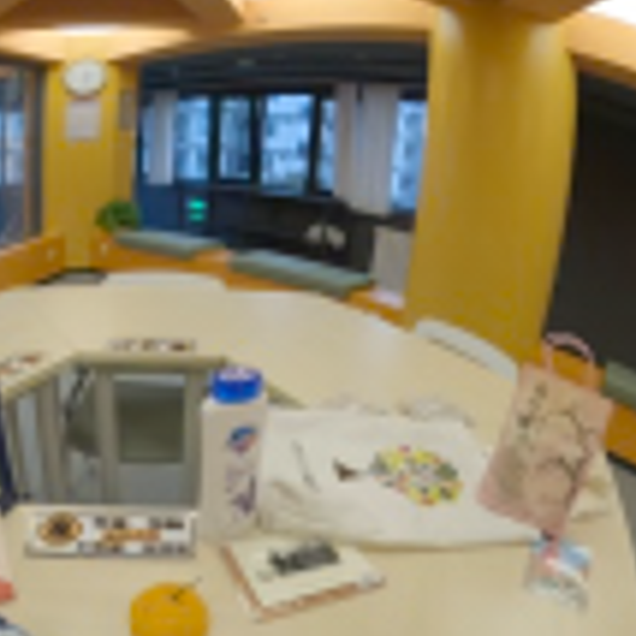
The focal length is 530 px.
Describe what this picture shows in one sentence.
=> A blurry view of a room with yellow walls and a large pale table that holds a white bottle, a cloth bag with a colorful print, a pinkish bag and other small items.
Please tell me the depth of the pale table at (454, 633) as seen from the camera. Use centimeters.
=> 46.3 centimetres
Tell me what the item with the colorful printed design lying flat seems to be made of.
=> It seems to be made of cream-colored fabric.
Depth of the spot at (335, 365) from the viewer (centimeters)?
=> 114.8 centimetres
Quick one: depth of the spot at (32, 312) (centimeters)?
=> 130.5 centimetres
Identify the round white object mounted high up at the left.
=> It is a wall clock.
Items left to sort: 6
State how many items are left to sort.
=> 6 items
